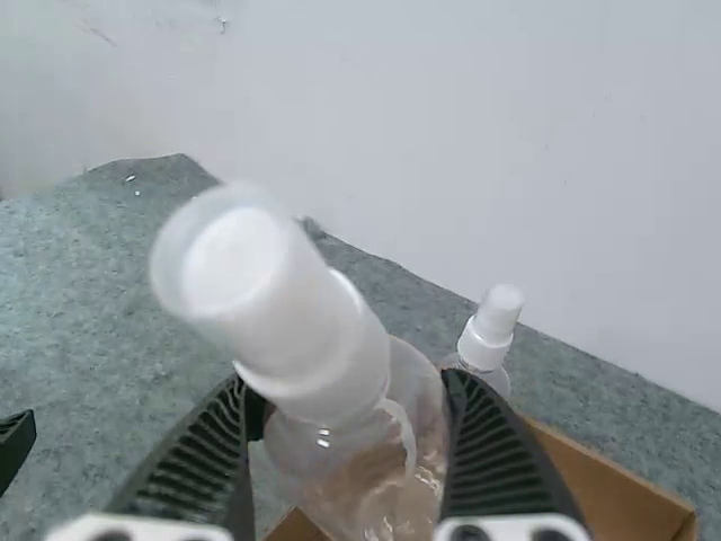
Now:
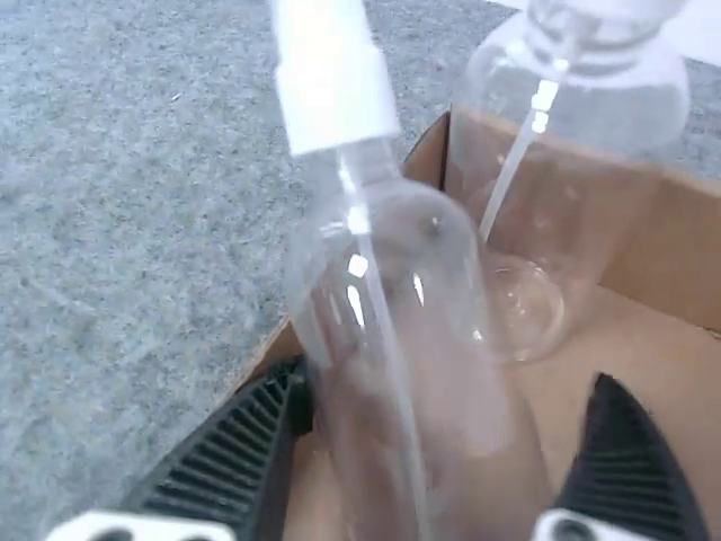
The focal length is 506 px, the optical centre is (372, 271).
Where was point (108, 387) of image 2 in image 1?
hidden
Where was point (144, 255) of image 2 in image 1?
hidden
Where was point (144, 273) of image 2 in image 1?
hidden
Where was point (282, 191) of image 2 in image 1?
hidden
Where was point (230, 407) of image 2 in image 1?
on the gripper
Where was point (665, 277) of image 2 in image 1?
hidden
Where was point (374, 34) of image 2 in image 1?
[381, 301]
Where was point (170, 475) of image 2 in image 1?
on the gripper
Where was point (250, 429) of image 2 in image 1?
on the gripper
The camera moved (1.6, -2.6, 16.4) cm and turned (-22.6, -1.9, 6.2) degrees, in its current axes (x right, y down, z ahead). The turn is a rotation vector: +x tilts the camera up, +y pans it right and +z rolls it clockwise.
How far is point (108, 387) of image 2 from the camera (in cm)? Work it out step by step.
Same point in image 1: hidden, so can't triangulate
Depth: about 16.4 cm
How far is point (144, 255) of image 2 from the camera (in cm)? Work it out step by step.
Same point in image 1: hidden, so can't triangulate
Depth: about 19.4 cm
